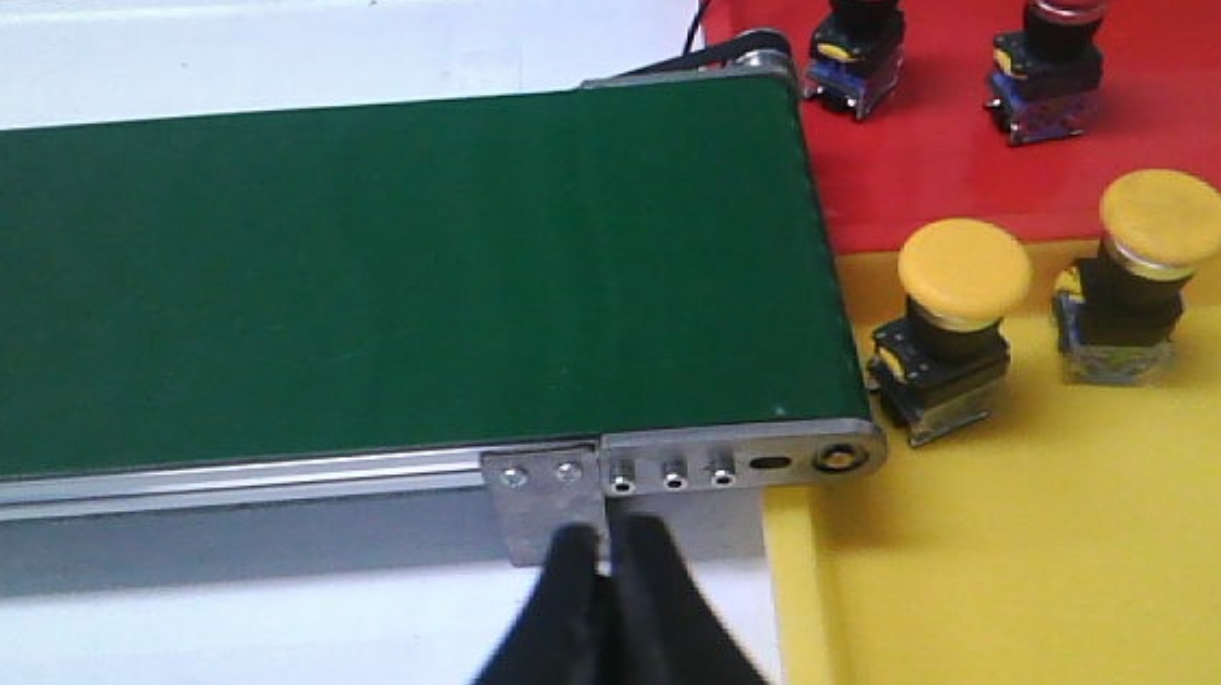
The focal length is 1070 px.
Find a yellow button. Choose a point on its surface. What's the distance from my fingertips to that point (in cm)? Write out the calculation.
Where the fingertips would meet: at (631, 605), depth ≈ 11.7 cm
Yellow button: at (966, 267), depth ≈ 31.6 cm
Ahead = object depth - fingertip depth = 31.6 - 11.7 = 19.9 cm
Right of the fingertips ≈ 10.4 cm
Down from the fingertips ≈ -4.5 cm
Straight-line distance = sqrt(ahead^2 + right^2 + down^2) = sqrt(19.9^2 + 10.4^2 + (-4.5)^2) = 22.9 cm
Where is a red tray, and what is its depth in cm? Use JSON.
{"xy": [1202, 44], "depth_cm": 48.5}
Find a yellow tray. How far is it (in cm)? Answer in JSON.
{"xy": [1042, 621], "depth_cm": 32.6}
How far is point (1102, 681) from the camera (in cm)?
31.4
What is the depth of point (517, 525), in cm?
32.7
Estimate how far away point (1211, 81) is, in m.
0.469
